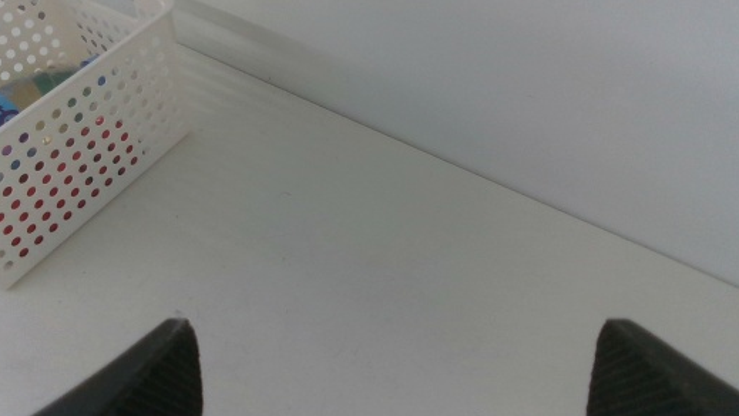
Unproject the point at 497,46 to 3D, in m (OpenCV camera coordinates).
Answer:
(0.101, -0.128, 0.511)

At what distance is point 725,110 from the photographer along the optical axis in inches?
17.55

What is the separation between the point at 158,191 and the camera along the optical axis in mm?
604

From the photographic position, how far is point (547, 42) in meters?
0.483

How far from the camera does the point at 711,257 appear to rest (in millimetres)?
539

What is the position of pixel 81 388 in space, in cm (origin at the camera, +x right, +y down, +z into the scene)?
(-4.1, 2.5, 9.0)

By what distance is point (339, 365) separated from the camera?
49.0 cm

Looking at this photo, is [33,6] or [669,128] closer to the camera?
[669,128]

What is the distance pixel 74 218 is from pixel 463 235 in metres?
0.344

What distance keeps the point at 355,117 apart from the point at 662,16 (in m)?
0.323

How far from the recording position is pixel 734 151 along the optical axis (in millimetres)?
463

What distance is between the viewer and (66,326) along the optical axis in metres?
0.508

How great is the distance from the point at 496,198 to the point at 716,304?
196 mm

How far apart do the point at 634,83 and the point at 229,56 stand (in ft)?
1.431

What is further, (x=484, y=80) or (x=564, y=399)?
(x=484, y=80)

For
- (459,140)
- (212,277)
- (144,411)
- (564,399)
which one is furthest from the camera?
(459,140)

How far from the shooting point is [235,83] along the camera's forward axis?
711 millimetres

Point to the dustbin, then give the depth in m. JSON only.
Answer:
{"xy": [120, 89], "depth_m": 0.535}
